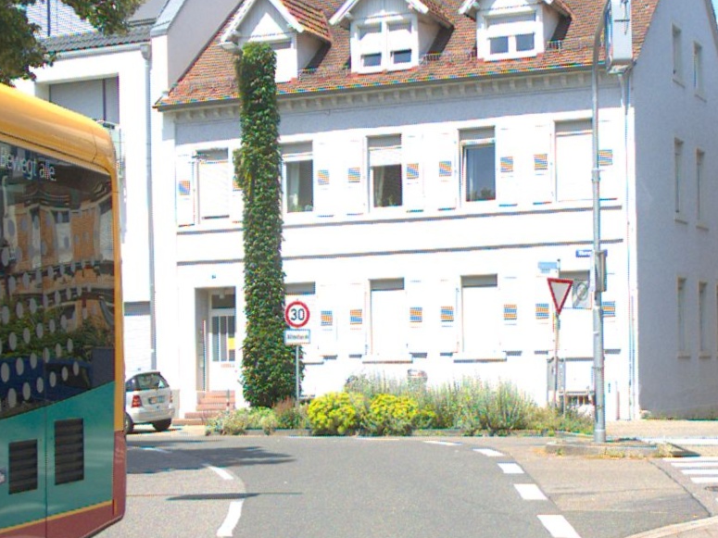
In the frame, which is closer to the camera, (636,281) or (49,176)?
(49,176)

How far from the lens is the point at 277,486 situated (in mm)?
17653

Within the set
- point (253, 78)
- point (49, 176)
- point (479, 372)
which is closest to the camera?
point (49, 176)

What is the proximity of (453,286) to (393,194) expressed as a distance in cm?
736

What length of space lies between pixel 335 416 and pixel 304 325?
9.20 ft

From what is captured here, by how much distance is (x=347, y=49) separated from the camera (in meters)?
41.5

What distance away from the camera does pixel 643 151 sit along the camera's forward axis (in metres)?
37.5

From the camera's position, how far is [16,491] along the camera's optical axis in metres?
9.05

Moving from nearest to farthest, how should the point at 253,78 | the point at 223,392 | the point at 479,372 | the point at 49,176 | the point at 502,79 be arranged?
the point at 49,176
the point at 479,372
the point at 253,78
the point at 502,79
the point at 223,392

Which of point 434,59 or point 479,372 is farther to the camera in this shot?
point 434,59

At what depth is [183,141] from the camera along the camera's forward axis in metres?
41.9

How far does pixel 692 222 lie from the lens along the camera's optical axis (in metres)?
41.8

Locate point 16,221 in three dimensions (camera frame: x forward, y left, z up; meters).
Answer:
(9.12, 2.06, 0.27)

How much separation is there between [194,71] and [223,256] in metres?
5.39

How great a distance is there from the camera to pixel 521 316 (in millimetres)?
37614

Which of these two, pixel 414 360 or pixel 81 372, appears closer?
pixel 81 372

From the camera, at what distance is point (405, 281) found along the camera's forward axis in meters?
39.2

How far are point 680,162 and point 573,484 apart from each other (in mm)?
25463

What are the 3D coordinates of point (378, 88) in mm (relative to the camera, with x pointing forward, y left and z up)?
(39238, -528, 4463)

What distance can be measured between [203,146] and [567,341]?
11.6m

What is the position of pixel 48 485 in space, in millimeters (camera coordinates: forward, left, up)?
(9503, 1961, -1307)

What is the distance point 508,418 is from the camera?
3010 cm

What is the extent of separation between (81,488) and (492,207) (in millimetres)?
28762
